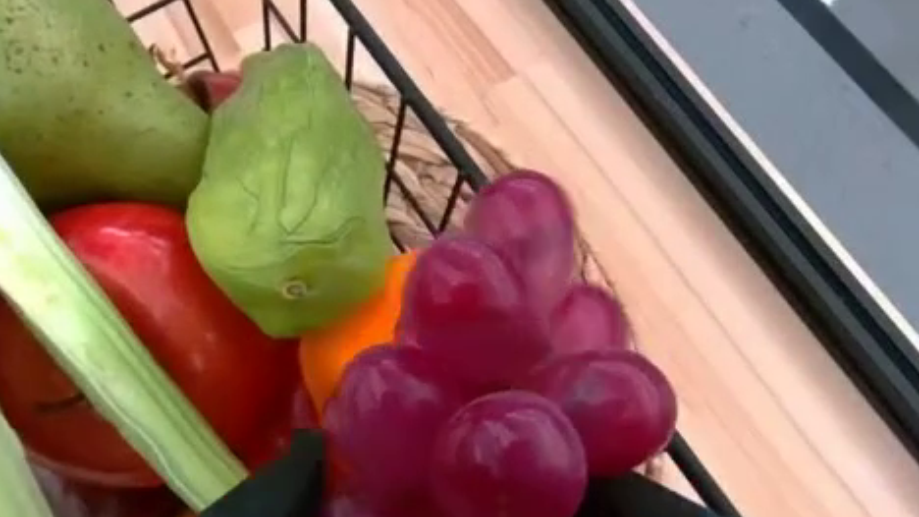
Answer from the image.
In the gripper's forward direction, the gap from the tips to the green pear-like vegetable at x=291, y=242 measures 0.028 m.
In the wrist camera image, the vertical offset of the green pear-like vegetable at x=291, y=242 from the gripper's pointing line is 0.031 m up.
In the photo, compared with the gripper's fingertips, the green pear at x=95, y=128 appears higher.
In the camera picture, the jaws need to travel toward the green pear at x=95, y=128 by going up.
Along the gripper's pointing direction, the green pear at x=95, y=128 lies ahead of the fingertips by 0.079 m.
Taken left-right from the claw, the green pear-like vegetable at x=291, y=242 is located 0.028 m to the left.
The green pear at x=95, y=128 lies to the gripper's left.
